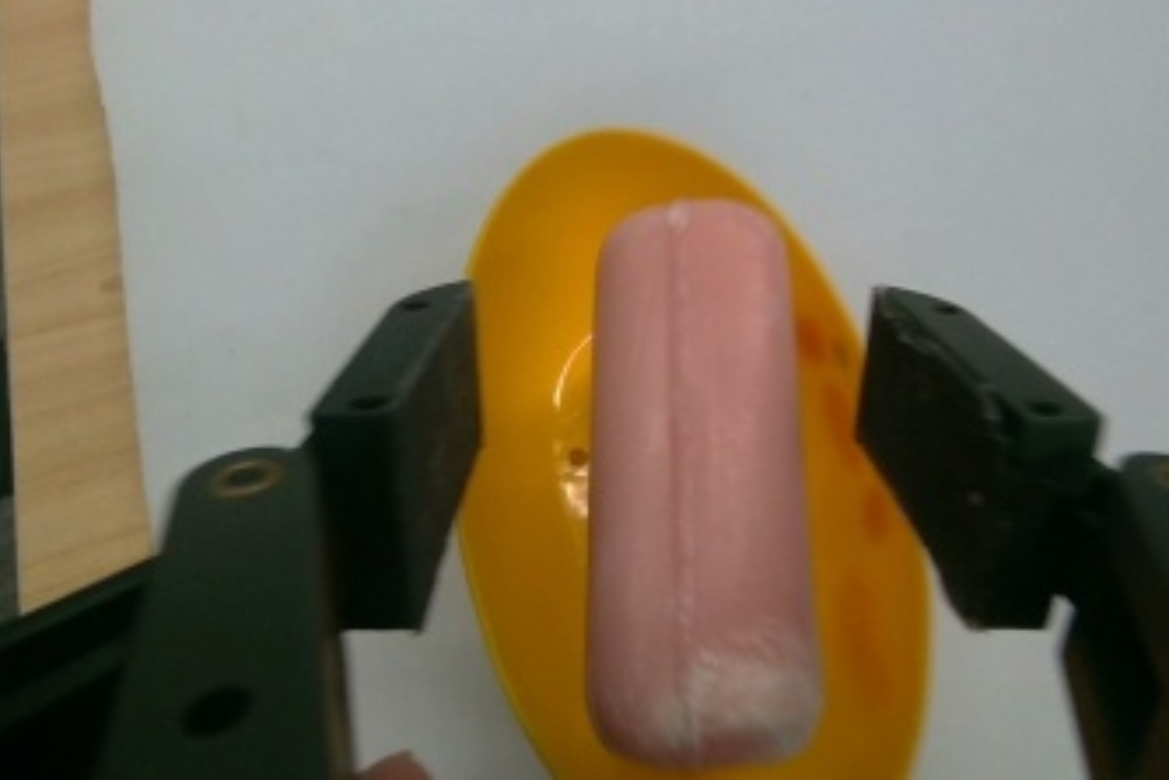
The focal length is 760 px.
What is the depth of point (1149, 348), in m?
0.190
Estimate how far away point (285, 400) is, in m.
0.183
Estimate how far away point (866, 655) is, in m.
0.120
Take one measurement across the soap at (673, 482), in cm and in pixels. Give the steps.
Actual size: about 2.8 cm
Endpoints: (593, 482), (803, 482)
Apparent size = 803 - 593 = 210 px
